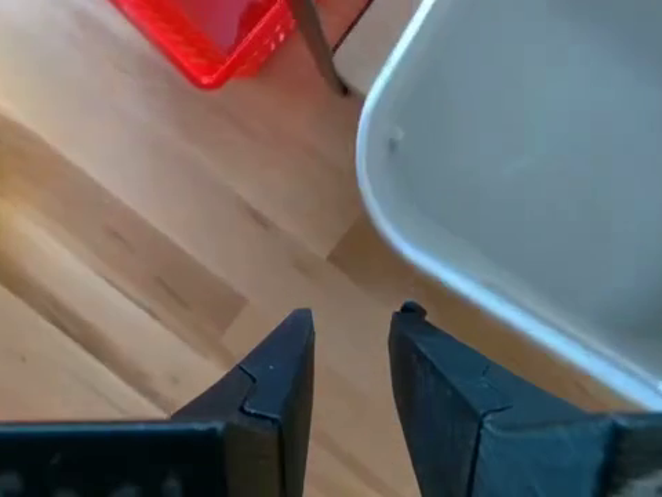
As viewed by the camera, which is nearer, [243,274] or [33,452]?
[33,452]

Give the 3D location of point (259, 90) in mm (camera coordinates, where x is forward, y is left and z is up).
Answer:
(231, 37, 82)

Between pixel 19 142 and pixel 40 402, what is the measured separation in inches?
6.16

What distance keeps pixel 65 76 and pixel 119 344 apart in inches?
6.02

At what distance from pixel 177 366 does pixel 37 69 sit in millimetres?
183

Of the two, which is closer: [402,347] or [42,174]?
[402,347]

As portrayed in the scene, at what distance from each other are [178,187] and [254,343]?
0.10 meters

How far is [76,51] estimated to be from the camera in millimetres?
235

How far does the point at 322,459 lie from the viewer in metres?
0.26

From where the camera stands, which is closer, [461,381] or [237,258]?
[461,381]

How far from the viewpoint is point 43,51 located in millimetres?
236

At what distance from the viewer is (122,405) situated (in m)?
0.26

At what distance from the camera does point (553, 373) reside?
0.788 ft

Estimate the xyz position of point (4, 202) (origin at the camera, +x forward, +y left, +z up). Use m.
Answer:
(0.249, 0.190, 0.027)

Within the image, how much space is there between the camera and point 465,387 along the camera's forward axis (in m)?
0.07

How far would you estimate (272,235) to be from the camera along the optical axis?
24.1cm

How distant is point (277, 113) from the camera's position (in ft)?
0.76

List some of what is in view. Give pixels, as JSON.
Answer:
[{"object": "whitish-clear basket", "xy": [552, 152]}]
